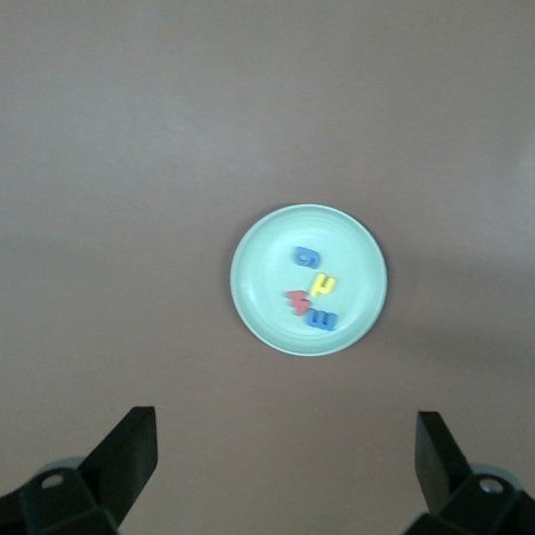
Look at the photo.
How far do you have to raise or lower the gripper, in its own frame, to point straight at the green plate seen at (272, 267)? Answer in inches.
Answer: Up 0.9 inches.
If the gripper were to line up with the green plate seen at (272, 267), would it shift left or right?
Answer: Left.
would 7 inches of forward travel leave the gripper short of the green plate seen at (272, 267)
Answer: Yes.
